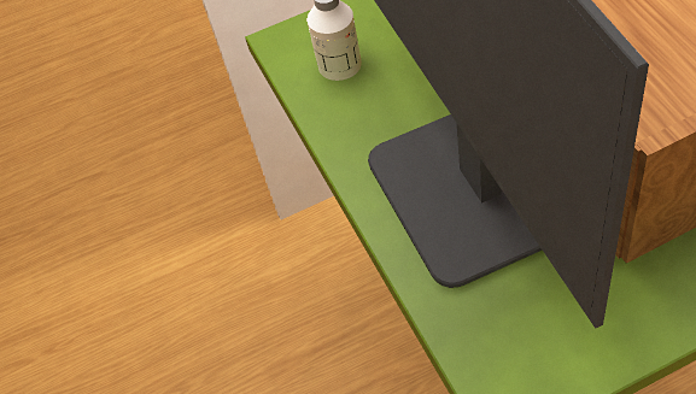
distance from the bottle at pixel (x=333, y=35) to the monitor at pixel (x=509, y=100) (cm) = 40.0
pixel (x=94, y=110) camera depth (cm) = 224.8
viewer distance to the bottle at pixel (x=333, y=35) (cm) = 113.9
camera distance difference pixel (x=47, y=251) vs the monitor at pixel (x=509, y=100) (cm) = 123.0
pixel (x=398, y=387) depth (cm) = 171.7
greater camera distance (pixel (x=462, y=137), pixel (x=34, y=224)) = pixel (x=34, y=224)
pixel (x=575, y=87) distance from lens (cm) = 64.5
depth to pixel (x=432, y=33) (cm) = 92.6
